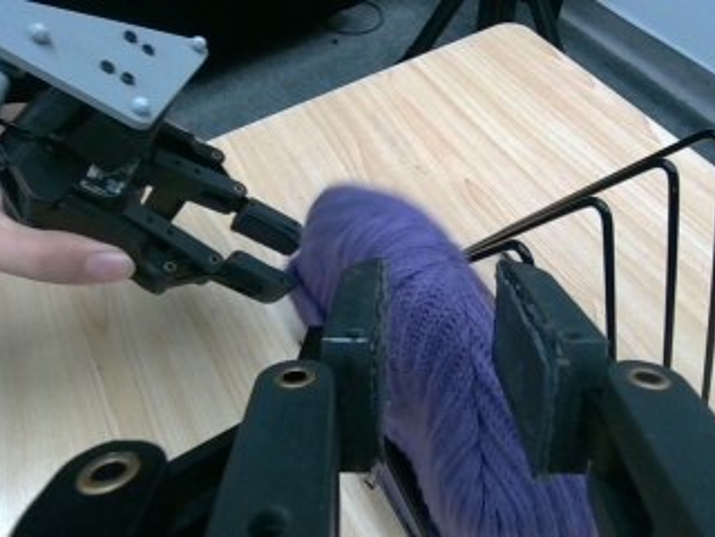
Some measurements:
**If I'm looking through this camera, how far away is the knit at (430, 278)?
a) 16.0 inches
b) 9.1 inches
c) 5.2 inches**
c)

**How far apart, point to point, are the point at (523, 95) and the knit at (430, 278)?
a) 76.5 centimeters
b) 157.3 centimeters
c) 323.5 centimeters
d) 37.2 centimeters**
d)

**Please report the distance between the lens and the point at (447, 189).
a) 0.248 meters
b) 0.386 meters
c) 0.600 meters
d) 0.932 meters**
b)

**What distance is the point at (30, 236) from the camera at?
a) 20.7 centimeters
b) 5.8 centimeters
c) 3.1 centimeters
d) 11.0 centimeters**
a)

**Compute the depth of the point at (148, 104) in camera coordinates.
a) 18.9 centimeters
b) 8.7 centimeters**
a)

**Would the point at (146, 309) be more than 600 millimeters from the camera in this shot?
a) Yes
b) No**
b)

